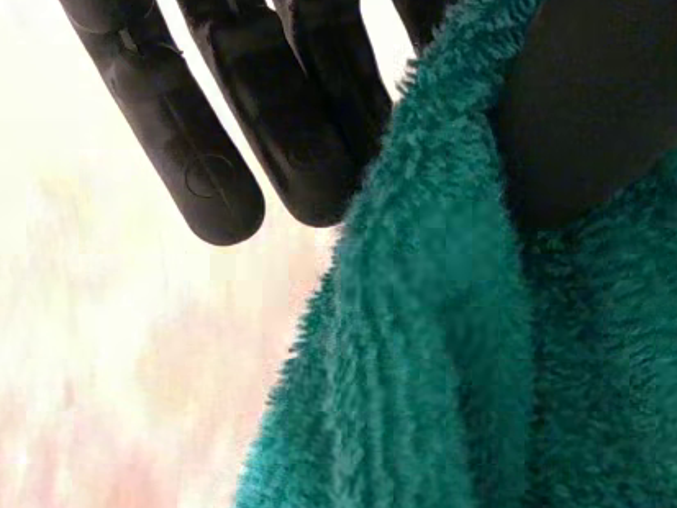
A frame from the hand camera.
If I'm looking through this camera, how far away is pixel (22, 449)? 19.7 inches
How far apart, point to point, are pixel (23, 36) and pixel (51, 244)? 7.2 inches
How far back from the lens is pixel (99, 258)? 20.6 inches
